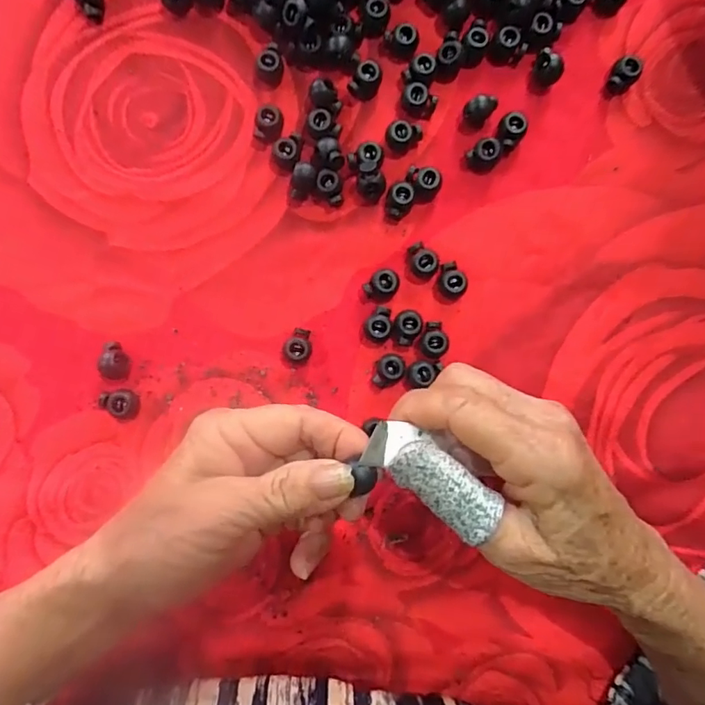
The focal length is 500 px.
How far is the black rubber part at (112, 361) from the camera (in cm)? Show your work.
Edge pixels: (114, 341), (114, 381)
Real span ~ 2.1 cm
Span in pixels = 381 - 341 = 40 px
Distance = focal length * real span / span in pixels = 500 * 2.1 / 40 = 26.2 cm
